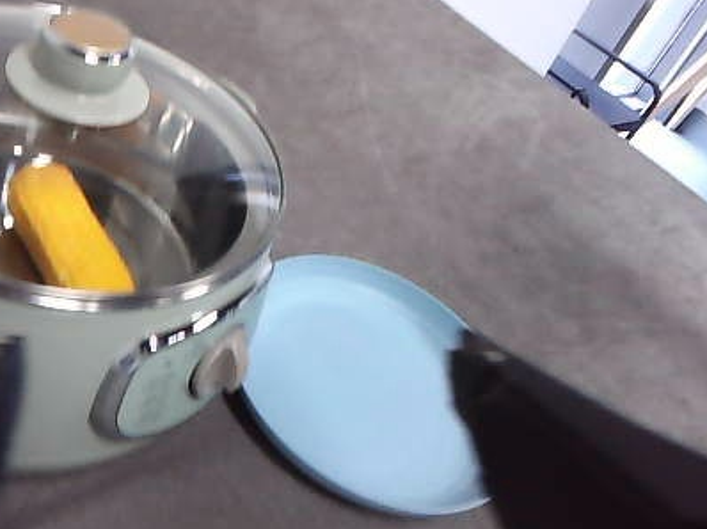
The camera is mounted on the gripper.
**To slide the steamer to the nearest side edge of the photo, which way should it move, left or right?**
Left.

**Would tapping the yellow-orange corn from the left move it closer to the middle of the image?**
Yes.

